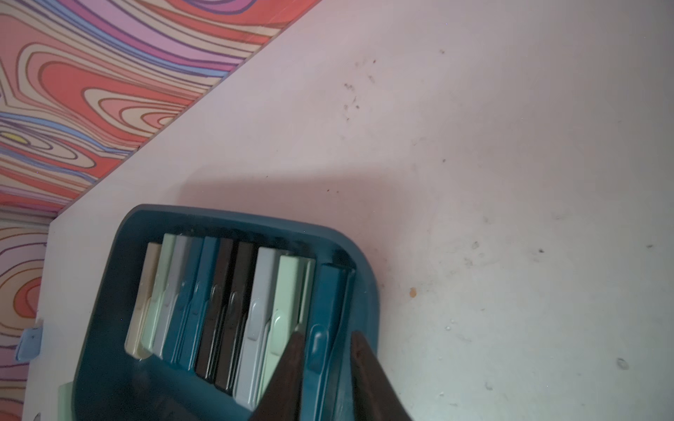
Quick one: depth of the end dark teal pliers @ [324, 302]? Answer: The end dark teal pliers @ [324, 302] sits about 21.2 centimeters away.
Which of pixel [309, 266] and pixel [140, 48] is at the greater distance from the camera? Answer: That's pixel [140, 48].
Tell me how far into the scene pixel [599, 268] sits, measured from the camera. Answer: Somewhere near 16.1 centimeters.
Is pixel [131, 265] nearer the camera than pixel [71, 181], or is it the reverse? Answer: Closer: pixel [131, 265]
In this picture, how far from the camera is pixel [236, 109]? Answer: Somewhere near 36.6 centimeters.
camera to pixel [242, 82] distance pls Answer: I'd estimate 37.5 centimeters.
